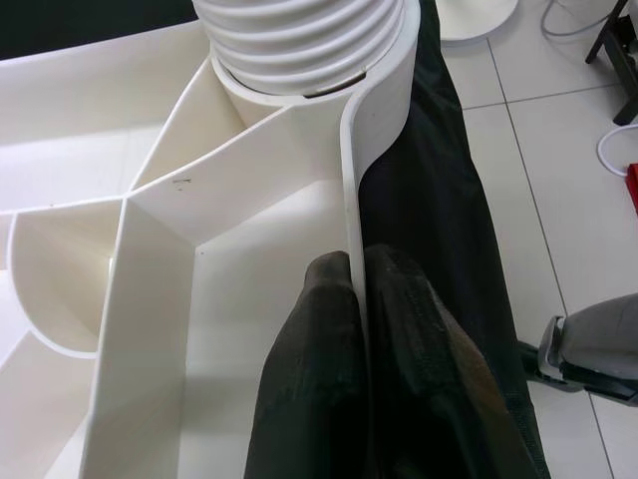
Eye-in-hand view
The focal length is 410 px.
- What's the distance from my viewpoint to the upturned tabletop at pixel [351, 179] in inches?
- 4.0 in
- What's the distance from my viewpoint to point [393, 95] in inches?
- 4.4 in
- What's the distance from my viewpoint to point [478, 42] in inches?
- 37.4 in
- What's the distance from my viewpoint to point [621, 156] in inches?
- 32.2 in
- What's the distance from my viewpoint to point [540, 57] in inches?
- 35.5 in
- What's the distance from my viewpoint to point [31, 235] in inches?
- 5.3 in
